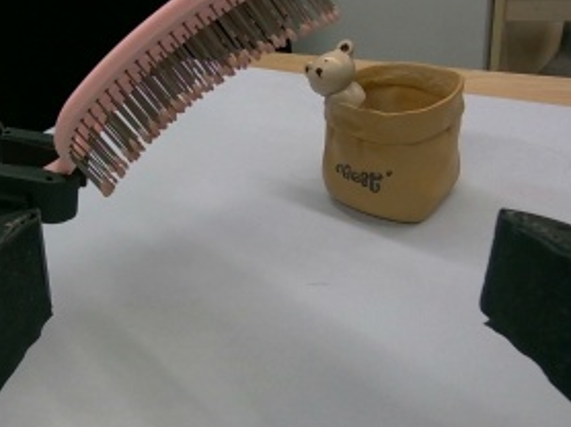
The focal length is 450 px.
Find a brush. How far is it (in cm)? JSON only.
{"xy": [257, 3], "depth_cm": 14.6}
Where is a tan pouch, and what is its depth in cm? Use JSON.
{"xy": [391, 144], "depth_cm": 24.6}
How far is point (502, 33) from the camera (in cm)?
127.9
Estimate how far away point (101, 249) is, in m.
0.331
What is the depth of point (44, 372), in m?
0.249
